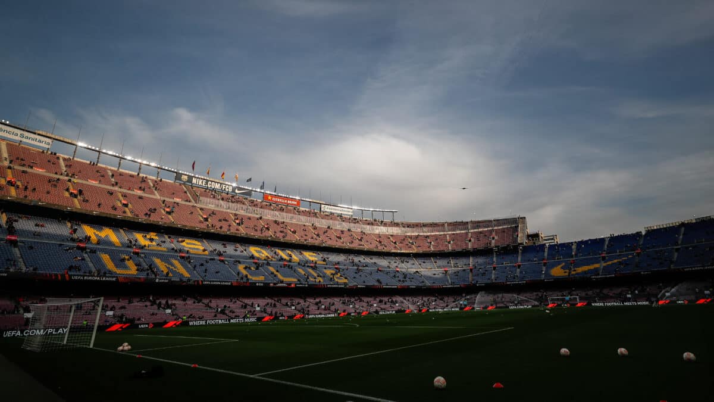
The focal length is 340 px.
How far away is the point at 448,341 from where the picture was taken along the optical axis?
57.0ft

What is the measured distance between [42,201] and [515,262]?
84565 mm

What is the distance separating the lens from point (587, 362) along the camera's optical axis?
10398 millimetres

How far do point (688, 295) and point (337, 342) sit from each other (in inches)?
2404

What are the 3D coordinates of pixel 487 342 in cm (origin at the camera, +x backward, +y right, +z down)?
(-1623, 621, 673)

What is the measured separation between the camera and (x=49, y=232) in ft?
141

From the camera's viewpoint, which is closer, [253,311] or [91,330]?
[91,330]

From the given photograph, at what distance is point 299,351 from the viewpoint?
1630cm

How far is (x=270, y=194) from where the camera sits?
262 ft

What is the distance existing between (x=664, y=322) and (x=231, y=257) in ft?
181

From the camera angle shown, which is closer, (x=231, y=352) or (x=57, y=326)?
(x=231, y=352)

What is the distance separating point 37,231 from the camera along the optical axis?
42.2 metres

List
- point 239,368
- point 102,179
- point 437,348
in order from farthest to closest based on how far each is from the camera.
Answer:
point 102,179, point 437,348, point 239,368

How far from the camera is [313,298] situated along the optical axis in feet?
201

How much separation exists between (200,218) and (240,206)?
1224 centimetres

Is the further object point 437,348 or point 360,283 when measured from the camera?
point 360,283

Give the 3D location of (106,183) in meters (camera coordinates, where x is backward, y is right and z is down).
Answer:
(-55.69, -40.88, -2.81)

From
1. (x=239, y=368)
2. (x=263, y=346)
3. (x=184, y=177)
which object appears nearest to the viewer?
(x=239, y=368)

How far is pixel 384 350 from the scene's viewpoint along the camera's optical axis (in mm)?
15414

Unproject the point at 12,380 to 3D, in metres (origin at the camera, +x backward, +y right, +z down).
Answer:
(-10.47, -10.57, 5.49)

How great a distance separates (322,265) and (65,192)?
1681 inches

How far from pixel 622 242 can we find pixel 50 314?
290 ft

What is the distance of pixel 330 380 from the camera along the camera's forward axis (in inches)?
392
